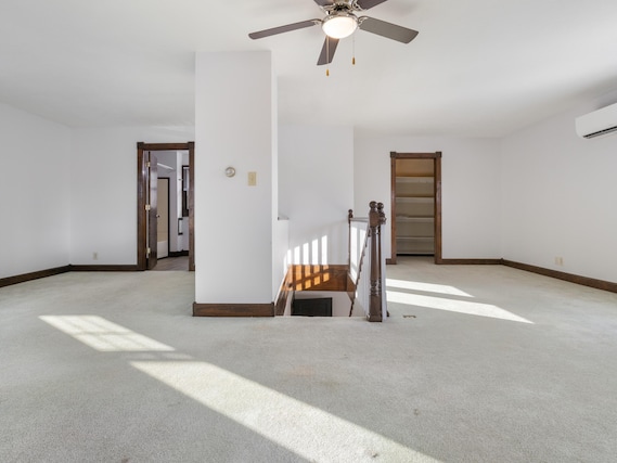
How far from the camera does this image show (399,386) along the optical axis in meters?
1.65

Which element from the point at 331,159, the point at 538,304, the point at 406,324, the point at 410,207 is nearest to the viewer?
the point at 406,324

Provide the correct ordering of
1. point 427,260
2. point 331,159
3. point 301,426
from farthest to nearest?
point 427,260 → point 331,159 → point 301,426

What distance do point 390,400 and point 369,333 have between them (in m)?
0.92

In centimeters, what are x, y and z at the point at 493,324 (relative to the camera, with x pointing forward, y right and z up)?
(266, 157, -79)

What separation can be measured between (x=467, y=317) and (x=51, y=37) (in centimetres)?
441

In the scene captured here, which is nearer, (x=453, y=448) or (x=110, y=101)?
(x=453, y=448)

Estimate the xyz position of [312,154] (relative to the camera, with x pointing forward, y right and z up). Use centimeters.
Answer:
(548, 8, 135)

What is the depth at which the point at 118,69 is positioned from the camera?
10.7 ft

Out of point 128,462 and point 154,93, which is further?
point 154,93

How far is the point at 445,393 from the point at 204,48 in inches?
127

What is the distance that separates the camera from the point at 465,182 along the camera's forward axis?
6.18 m

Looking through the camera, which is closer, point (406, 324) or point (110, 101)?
point (406, 324)

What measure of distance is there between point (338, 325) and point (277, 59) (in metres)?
2.58

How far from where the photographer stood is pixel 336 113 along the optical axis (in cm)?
476

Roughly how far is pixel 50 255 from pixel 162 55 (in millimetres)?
4005

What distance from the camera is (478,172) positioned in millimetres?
6174

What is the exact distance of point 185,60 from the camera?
3069 millimetres

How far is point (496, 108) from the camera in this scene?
14.9ft

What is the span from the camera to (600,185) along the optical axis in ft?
13.4

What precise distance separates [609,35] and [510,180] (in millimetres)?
3552

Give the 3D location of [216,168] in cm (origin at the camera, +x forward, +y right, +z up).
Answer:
(290, -86, 59)

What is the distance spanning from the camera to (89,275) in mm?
4988
